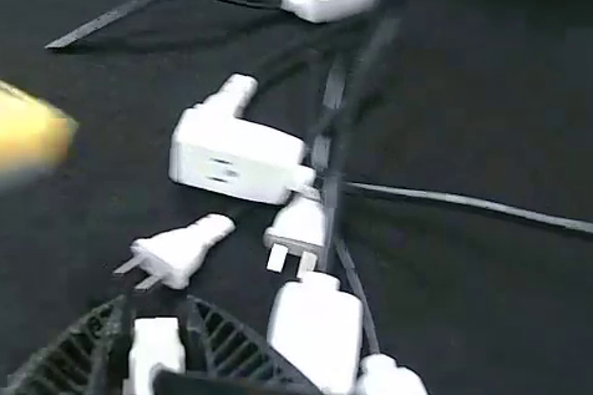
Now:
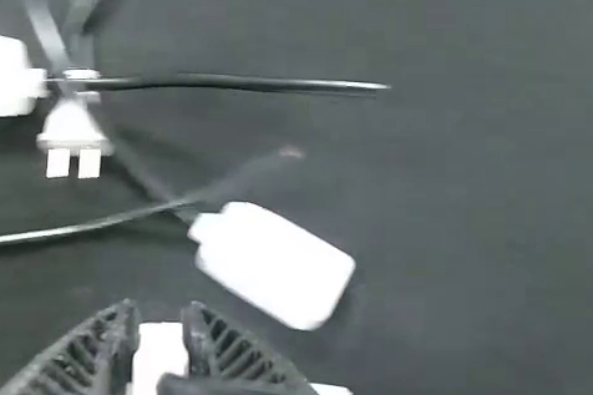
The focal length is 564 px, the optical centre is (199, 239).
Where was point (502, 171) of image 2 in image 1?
out of view
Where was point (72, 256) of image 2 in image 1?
hidden
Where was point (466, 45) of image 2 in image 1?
out of view
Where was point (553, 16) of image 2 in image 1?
out of view
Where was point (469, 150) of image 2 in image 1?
out of view
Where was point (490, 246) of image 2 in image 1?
out of view
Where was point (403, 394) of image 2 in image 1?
out of view
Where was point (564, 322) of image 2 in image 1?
out of view
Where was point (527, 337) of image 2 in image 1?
out of view
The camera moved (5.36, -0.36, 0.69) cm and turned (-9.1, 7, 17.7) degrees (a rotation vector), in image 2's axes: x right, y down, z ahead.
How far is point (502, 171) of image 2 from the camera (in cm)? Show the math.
Match in image 1: out of view, so can't triangulate
Estimated depth ≈ 24.4 cm
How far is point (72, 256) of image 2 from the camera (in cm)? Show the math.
Match in image 1: hidden, so can't triangulate
Estimated depth ≈ 22.0 cm
